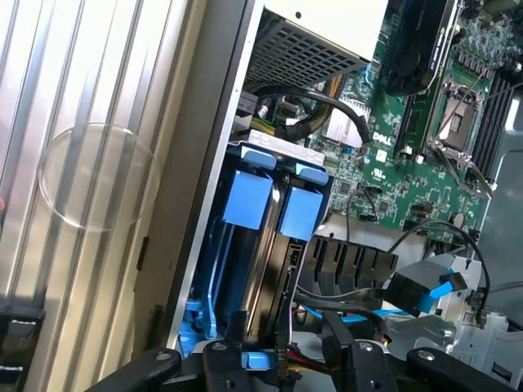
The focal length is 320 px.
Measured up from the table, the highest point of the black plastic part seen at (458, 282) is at 133 mm.
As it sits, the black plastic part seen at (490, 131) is 26 mm tall.
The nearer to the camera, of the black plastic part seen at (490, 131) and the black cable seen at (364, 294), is the black cable.
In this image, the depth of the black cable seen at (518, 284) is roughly 336 mm.
